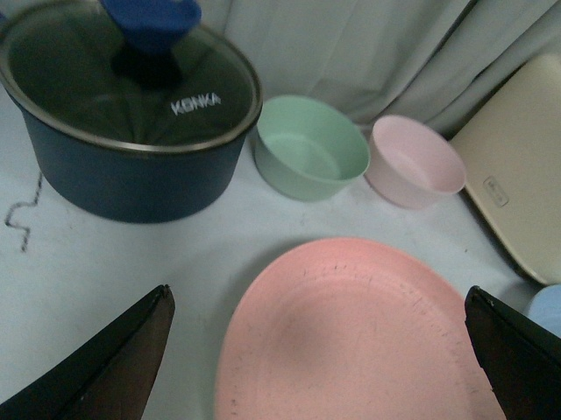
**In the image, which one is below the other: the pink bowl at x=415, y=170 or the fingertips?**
The fingertips appear below the pink bowl at x=415, y=170 in the image.

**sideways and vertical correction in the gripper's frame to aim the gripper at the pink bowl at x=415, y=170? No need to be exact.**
The gripper should go 17 centimeters right and 10 centimeters down.

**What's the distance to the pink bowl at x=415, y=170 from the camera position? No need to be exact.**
Roughly 45 centimeters from the viewpoint.

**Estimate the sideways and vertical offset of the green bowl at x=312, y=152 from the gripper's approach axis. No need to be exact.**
Shift 3 centimeters right and 7 centimeters down.

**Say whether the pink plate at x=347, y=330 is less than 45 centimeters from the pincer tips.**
yes

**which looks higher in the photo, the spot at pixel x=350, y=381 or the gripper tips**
The gripper tips are higher in the photo.

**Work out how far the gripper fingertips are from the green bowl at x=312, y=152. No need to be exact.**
Around 31 centimeters to the green bowl at x=312, y=152.

